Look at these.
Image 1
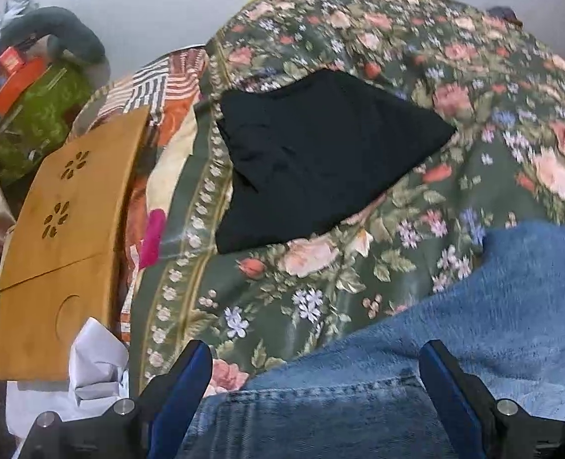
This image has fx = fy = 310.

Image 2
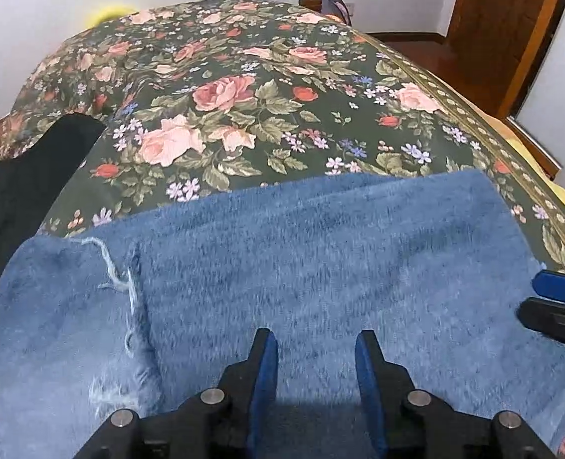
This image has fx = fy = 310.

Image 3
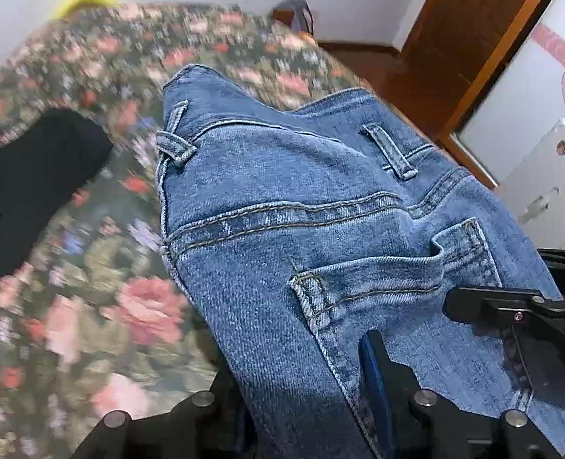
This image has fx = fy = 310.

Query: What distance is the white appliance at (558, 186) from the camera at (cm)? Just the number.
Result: 66.8
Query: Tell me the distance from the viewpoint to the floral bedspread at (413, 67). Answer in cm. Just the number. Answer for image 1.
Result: 37.3
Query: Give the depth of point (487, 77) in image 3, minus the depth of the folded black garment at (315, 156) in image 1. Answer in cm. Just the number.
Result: 69.3
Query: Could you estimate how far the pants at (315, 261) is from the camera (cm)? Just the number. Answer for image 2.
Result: 14.2
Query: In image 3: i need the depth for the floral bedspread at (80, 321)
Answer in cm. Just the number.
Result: 16.7
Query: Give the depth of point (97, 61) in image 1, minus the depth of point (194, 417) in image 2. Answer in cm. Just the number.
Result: 103.3
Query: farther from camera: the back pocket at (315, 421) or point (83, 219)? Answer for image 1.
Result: point (83, 219)
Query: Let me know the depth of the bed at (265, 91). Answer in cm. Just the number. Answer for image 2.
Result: 27.4
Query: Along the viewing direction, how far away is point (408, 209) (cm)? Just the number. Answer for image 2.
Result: 16.2
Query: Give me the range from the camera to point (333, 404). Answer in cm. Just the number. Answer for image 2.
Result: 10.3
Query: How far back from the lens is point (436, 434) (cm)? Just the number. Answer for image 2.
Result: 5.4
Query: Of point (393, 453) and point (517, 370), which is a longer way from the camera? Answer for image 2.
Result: point (517, 370)
